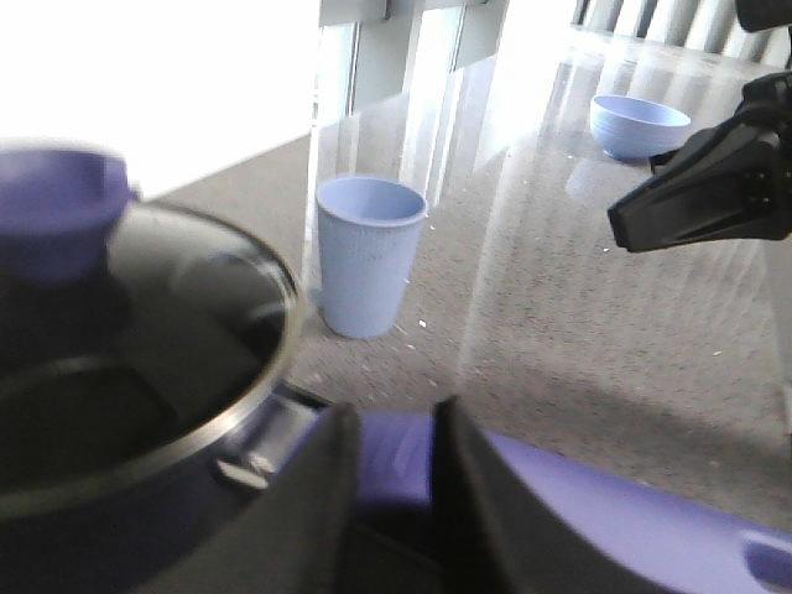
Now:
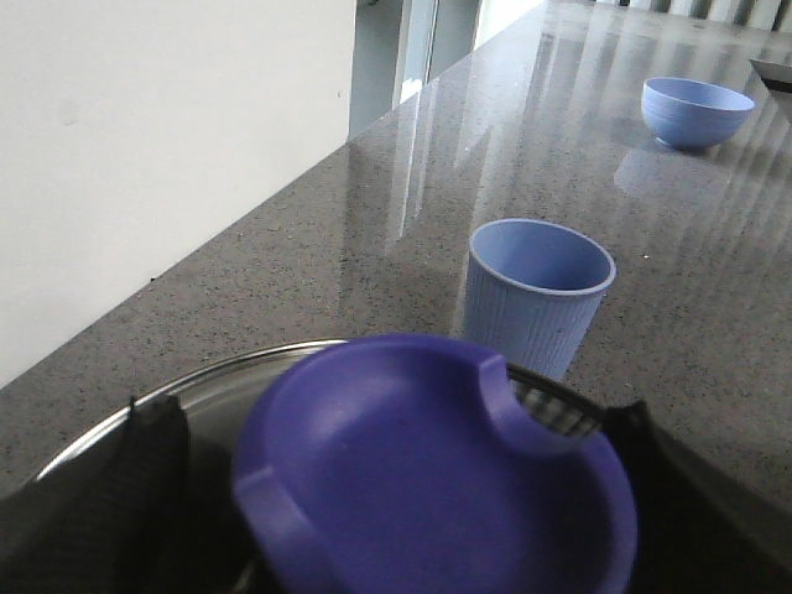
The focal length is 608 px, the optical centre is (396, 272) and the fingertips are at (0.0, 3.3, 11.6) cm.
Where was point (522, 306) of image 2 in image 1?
[343, 234]
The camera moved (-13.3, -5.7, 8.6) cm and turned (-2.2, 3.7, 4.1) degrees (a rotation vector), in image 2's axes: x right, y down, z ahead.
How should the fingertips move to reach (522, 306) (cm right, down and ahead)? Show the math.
In image 1: (343, 234)
Lens distortion: small
Corrected for the turn = (343, 234) rotated by (2.2, -3.7, -4.1) degrees = (300, 215)
Disparity in x = 300 − 522 = -222 px
Pixels from centre = 300 − 396 = -96 px
Depth = (focal length × move right − pixels from centre × move ahead) / disparity = (608 × (-13.3) − (-96) × 8.6) / (-222) = (-8086.4 − (-825.6)) / (-222) = -7260.8 / (-222) = 32.7 cm
Right of the camera = (x − centre x) × depth / focal length = (522 − 396) × 32.7 / 608 = 6.8 cm
Down from the camera = (y − centre y) × depth / focal length = (306 − 272) × 32.7 / 608 = 1.8 cm
Offset = (right, down, depth) − fingertips = (6.8, 1.8, 32.7) − (0.0, 3.3, 11.6) = (6.8, -1.5, 21.1) cm
Would the fingertips close on that exact spot? no
